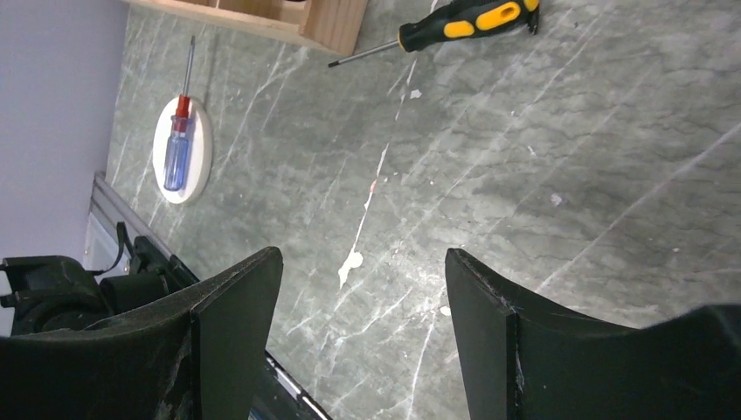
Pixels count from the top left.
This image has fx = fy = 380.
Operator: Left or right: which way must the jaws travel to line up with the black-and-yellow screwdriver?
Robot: Right.
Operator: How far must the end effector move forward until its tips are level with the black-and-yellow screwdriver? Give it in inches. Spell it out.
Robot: Five inches.
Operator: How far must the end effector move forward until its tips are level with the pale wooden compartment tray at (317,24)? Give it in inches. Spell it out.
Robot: Seven inches.
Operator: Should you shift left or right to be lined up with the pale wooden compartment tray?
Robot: Left.
